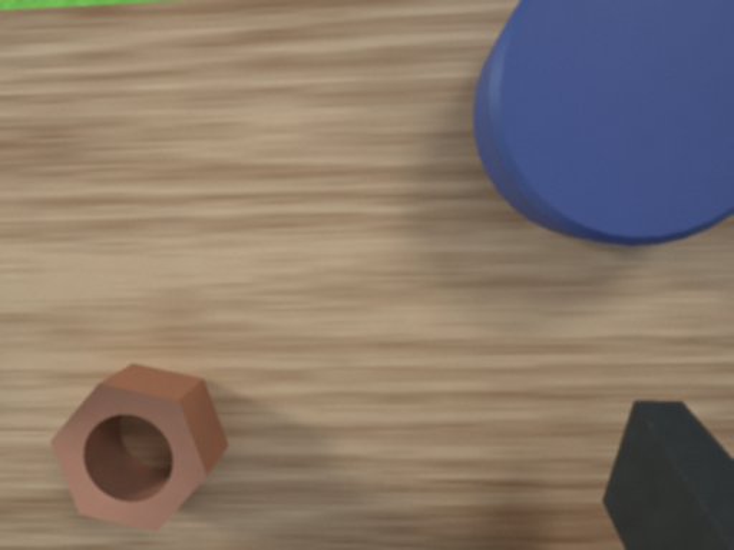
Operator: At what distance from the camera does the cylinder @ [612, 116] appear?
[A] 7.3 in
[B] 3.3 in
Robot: B
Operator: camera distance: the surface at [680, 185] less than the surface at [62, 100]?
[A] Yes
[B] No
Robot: A
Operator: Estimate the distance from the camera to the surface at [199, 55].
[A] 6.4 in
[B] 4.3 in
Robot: B
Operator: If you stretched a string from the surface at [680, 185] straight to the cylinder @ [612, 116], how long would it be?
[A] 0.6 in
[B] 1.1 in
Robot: A
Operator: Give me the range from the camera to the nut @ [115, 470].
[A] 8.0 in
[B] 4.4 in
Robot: B
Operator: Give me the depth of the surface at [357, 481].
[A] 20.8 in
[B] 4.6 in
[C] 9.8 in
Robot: B
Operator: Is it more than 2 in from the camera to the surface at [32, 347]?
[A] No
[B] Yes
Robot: B
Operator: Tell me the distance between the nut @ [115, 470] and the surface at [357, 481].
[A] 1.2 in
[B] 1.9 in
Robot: B
